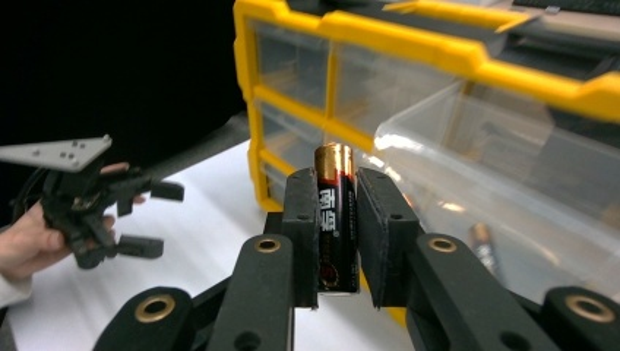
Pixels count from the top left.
**Less than 40 cm between the lens and point [367, 85]?**
yes

**Less than 77 cm between the lens and point [228, 246]?**
yes

**Less than 10 cm between the lens and point [549, 165]?**
no

**Less than 50 cm between the lens and point [588, 51]?**
yes

